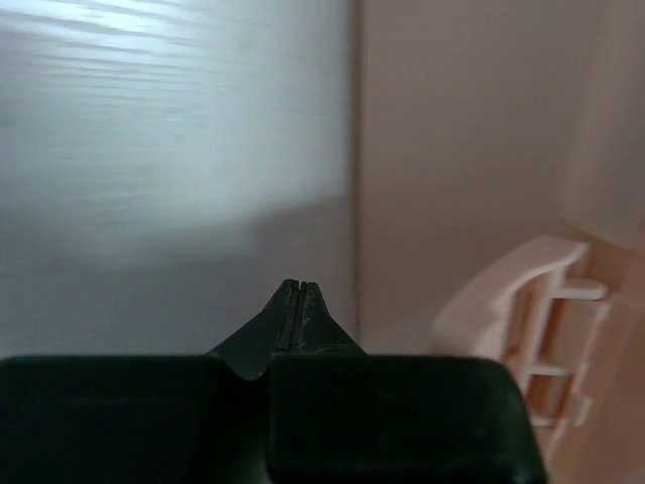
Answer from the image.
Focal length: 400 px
**what is distance of the spot at 235,134 to the camera
(A) 1.3 in (B) 10.9 in (C) 5.3 in (D) 2.6 in**
C

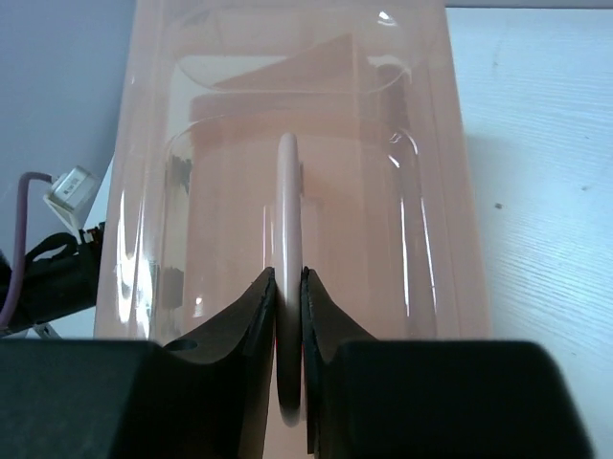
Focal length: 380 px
**what is distance of the spot at 279,313 to the camera
(A) 3.2 in (B) 1.4 in (C) 2.1 in (D) 4.9 in**
D

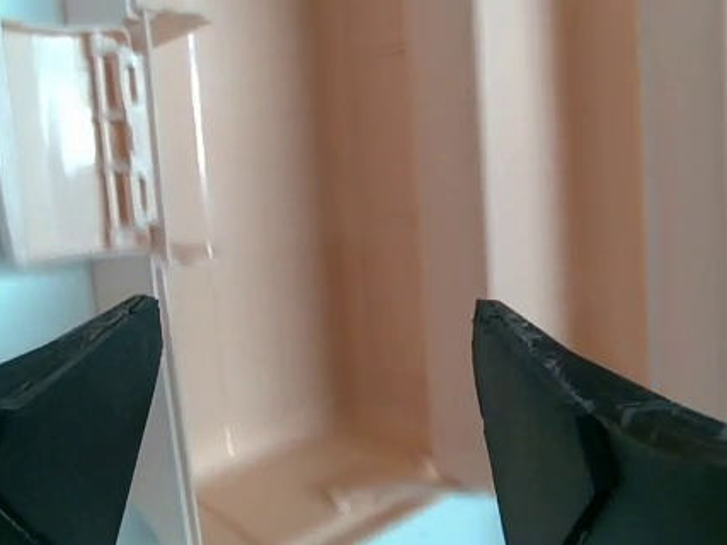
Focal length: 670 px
**what is distance of the spot at 33,493 to the camera
(A) 2.2 in (B) 5.5 in (C) 3.5 in**
C

